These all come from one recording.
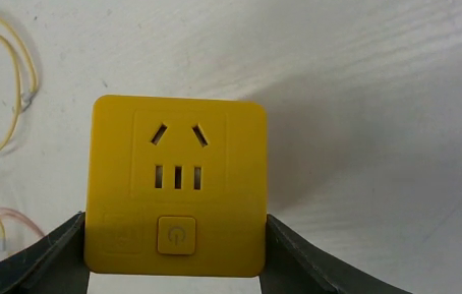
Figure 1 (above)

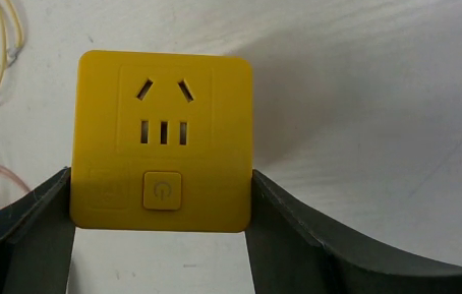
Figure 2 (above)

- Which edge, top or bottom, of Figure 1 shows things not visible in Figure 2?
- top
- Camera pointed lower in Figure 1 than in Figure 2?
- no
